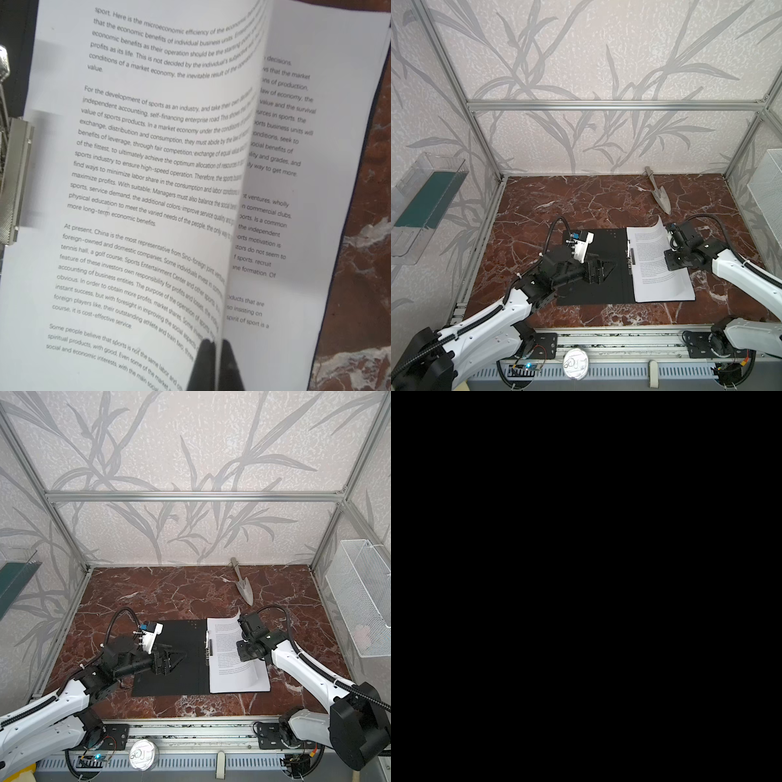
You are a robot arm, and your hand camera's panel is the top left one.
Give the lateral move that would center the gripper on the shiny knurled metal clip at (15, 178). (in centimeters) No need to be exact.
Left 11 centimeters

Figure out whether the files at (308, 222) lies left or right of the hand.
Right

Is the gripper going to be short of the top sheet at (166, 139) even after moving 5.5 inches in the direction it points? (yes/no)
No

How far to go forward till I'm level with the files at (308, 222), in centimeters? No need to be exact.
Approximately 8 centimeters

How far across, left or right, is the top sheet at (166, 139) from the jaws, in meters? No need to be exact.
Left 0.03 meters

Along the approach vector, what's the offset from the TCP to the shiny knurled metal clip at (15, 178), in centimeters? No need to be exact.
Approximately 8 centimeters

